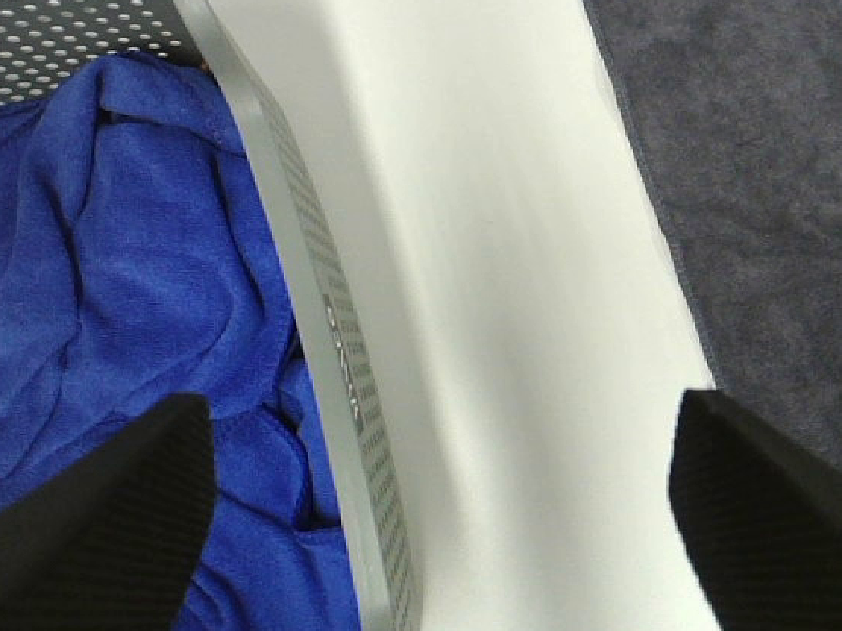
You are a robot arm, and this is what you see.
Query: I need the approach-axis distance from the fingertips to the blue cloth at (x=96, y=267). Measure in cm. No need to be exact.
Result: About 22 cm
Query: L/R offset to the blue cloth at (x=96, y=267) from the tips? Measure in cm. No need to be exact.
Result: Left 15 cm
